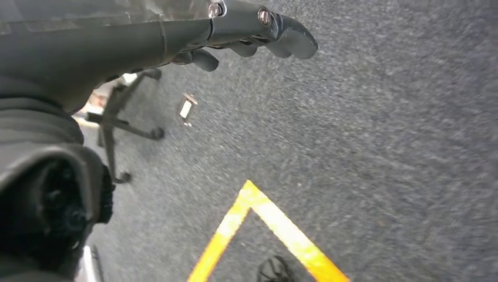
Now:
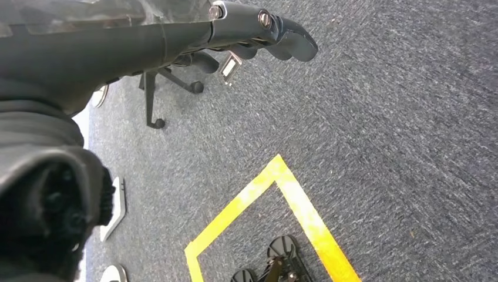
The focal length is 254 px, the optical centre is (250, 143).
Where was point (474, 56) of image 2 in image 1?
[387, 61]
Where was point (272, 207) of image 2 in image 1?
[254, 232]
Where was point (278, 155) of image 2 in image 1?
[248, 181]
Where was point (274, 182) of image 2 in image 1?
[250, 208]
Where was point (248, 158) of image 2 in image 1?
[221, 191]
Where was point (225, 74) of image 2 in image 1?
[183, 115]
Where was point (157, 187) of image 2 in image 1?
[134, 244]
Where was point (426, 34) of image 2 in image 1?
[347, 50]
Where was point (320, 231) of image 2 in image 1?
[303, 243]
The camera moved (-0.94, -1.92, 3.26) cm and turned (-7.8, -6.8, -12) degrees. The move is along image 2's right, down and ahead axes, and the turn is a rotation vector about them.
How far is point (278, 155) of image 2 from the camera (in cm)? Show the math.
Same point in image 1: (248, 181)
Lens distortion: small
With the camera's turn undone = (248, 181) rotated by (7.8, 6.8, 12) degrees = (274, 148)
Parallax in y = 148 - 155 = -7 px, too small to triangulate
Depth by eye ≈ 76.2 cm
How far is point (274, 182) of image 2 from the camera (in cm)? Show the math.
Same point in image 1: (250, 208)
Lens distortion: small
With the camera's turn undone = (250, 208) rotated by (7.8, 6.8, 12) degrees = (270, 174)
Parallax in y = 174 - 182 = -8 px, too small to triangulate
Depth by eye ≈ 75.3 cm
